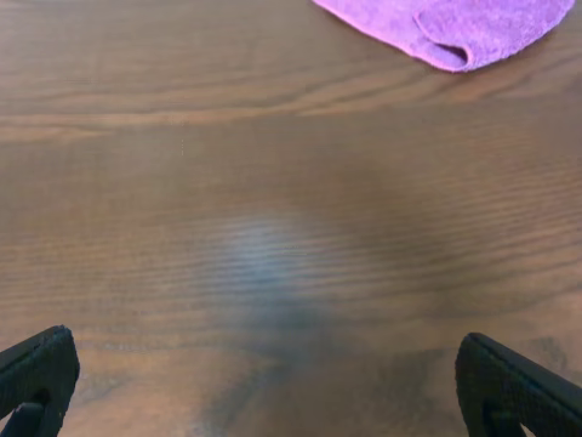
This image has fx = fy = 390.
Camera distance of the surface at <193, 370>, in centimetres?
Approx. 19.5 centimetres.
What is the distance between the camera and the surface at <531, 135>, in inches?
Approx. 11.4 inches.
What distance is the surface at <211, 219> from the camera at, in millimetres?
Approx. 247 millimetres.
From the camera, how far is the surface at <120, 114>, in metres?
Approx. 0.303 metres.
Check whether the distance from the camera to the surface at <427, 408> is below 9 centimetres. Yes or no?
No.
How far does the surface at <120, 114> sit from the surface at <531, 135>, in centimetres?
Approx. 30.7 centimetres.
